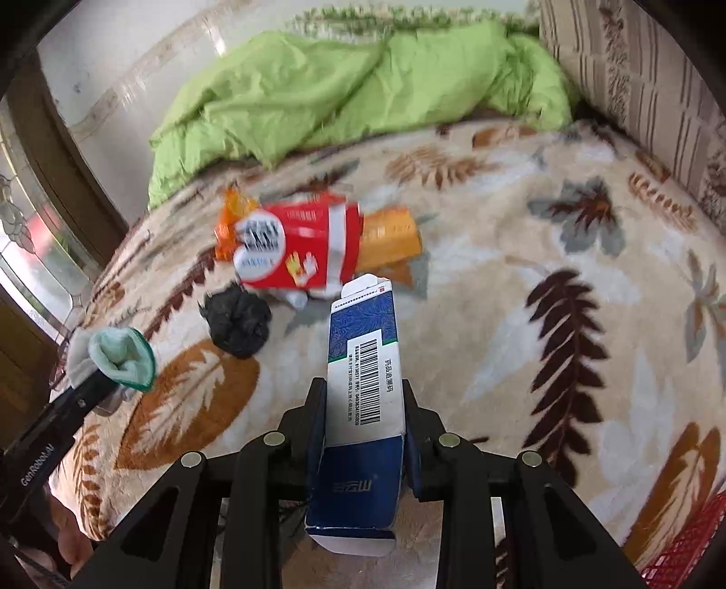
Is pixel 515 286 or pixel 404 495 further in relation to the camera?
pixel 515 286

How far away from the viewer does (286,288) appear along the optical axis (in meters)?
0.207

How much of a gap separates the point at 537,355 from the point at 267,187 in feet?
1.426

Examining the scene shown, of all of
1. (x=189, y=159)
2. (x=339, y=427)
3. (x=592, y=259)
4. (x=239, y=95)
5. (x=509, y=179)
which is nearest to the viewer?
(x=339, y=427)

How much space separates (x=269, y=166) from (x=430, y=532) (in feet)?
1.851

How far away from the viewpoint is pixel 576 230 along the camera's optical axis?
0.189 meters

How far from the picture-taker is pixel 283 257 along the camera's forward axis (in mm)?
195

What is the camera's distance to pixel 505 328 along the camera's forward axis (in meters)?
0.159

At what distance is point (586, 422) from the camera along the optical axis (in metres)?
0.104

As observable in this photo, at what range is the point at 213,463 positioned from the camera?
0.067m

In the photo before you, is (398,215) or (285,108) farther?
(285,108)

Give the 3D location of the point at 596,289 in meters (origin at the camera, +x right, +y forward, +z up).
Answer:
(0.176, 0.150, 0.017)

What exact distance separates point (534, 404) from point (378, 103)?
554mm

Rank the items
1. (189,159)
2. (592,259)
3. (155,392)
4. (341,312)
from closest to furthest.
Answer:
(341,312)
(592,259)
(155,392)
(189,159)

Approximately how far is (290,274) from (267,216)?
0.154 feet

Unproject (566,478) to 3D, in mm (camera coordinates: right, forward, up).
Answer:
(105, 92, -83)

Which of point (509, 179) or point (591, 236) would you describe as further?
point (509, 179)

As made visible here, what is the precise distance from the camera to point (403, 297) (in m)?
0.200

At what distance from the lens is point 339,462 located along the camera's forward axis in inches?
3.58

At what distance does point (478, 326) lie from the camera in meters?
0.166

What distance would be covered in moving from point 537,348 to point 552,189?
213mm

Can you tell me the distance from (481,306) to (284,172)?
41.0cm

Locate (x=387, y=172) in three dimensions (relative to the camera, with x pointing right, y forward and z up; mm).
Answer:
(38, 337, 187)
